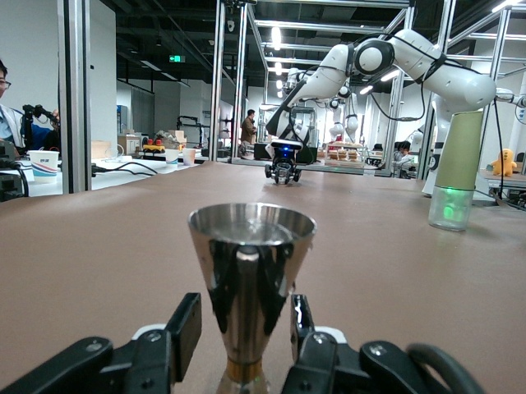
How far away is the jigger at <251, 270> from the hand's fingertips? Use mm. about 68 millimetres
